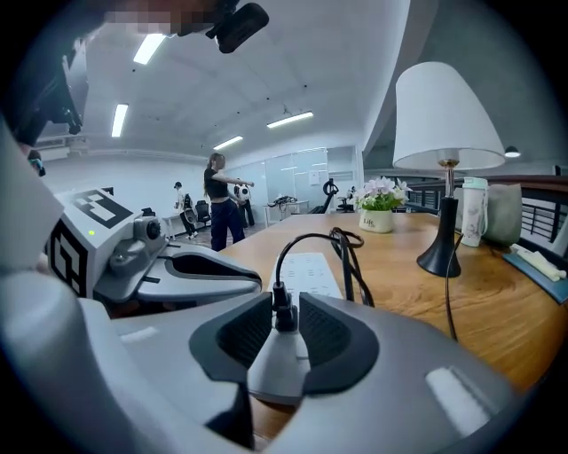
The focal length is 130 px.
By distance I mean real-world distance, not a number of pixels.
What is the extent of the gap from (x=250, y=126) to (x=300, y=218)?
4.532 meters

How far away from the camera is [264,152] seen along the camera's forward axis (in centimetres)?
416.5

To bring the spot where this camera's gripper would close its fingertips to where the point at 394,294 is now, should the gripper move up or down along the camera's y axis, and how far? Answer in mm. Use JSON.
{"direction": "down", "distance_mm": 40}

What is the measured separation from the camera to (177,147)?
3289 millimetres

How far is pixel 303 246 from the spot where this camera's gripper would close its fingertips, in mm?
246

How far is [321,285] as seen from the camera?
6.75 inches

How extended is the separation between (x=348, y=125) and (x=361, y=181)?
5.395ft

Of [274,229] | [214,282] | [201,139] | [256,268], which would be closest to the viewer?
[214,282]

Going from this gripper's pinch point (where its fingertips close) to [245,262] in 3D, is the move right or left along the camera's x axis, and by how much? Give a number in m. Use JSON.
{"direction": "left", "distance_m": 0.081}

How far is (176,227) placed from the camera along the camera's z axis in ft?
11.921

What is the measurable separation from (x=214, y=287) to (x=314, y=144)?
4.377 m

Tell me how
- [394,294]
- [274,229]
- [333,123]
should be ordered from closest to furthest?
[394,294], [274,229], [333,123]

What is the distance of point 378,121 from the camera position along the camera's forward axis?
1.621 meters

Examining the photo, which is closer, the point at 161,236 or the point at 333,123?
the point at 161,236

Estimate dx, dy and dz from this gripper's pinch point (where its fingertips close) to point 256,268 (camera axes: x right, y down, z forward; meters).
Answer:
(-0.048, 0.031, 0.160)

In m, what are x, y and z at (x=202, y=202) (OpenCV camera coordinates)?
(-2.960, -0.909, 4.441)

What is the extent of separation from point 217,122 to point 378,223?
4.990m

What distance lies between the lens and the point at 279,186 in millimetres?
4276

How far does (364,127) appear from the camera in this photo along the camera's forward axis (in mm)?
2553

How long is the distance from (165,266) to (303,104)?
14.294ft

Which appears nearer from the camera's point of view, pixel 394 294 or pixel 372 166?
pixel 394 294

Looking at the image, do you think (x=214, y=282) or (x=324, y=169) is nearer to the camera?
(x=214, y=282)

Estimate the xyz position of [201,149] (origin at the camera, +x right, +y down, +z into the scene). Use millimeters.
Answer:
(-3037, -2870, 4068)

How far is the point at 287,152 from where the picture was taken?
3908 millimetres

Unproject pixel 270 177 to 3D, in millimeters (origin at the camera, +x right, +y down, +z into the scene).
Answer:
(-453, -1665, 4328)

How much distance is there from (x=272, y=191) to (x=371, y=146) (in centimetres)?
315.8

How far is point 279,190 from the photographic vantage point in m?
4.298
